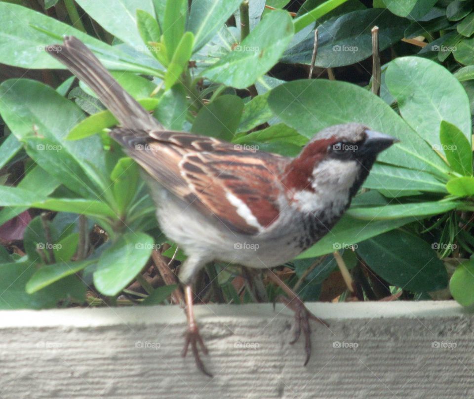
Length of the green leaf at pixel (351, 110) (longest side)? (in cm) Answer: The physical length of the green leaf at pixel (351, 110) comes to roughly 7.4 cm.
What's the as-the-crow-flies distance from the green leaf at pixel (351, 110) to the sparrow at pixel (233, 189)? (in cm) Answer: Going straight from the green leaf at pixel (351, 110) to the sparrow at pixel (233, 189) covers 5.7 cm.
